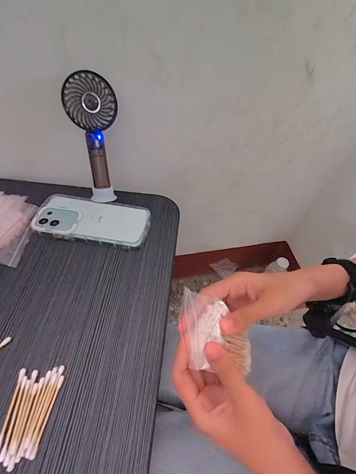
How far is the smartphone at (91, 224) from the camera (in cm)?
38.3
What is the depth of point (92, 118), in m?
0.345
